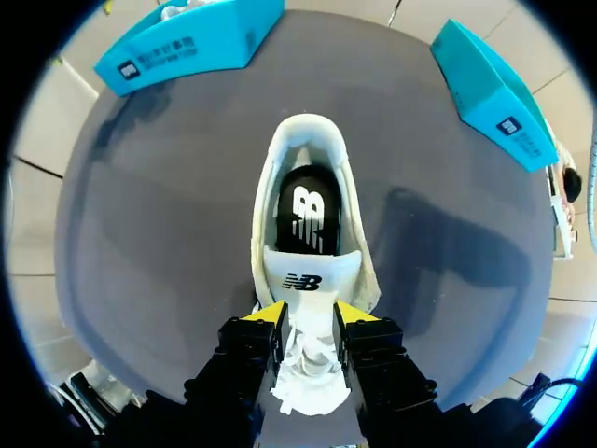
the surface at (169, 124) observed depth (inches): 8
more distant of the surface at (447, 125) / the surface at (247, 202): surface at (447, 125)
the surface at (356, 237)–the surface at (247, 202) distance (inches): 5
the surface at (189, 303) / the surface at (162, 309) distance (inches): 2
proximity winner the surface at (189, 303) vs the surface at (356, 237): surface at (356, 237)
